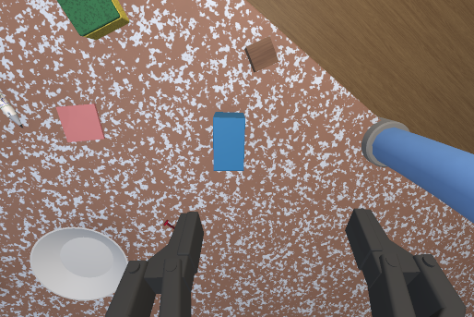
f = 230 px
how far in front of the tool tip is the tile at column 80, row 122, along the approach
10.3 in
which way to nudge the arm for the sponge at column 90, row 8, left or right
left
What is the depth gap between the gripper fingertips and the block at column 261, row 54, along the approach direction only?
11.5 in
Which way, and how far, should the hand shift sideways to be centered on the tile at column 80, row 122?
left 11.7 in
How far away along the pointing direction is the block at column 229, row 141 from the gripper fingertips?
8.6 in
left or right for the block at column 229, row 141
left
What is the lateral distance, with direction, from the gripper tips to the surface at column 228, row 30?
left 1.9 in
